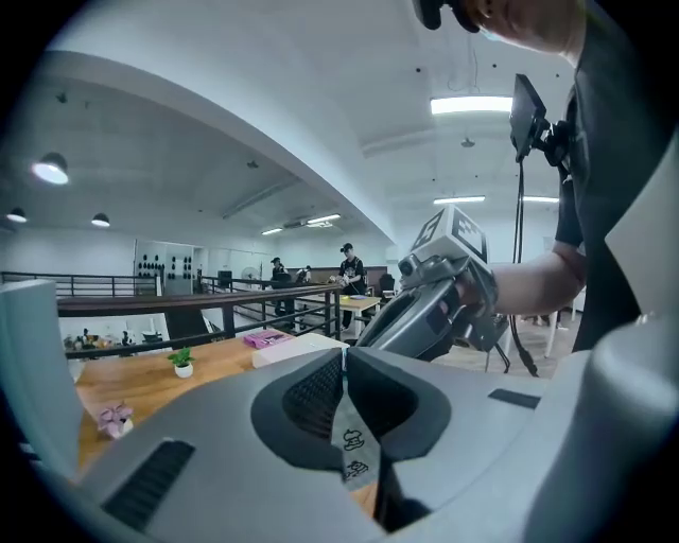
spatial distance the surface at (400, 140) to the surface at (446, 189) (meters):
2.24
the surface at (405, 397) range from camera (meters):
0.05
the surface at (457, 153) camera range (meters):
2.24
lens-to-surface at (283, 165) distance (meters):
1.25
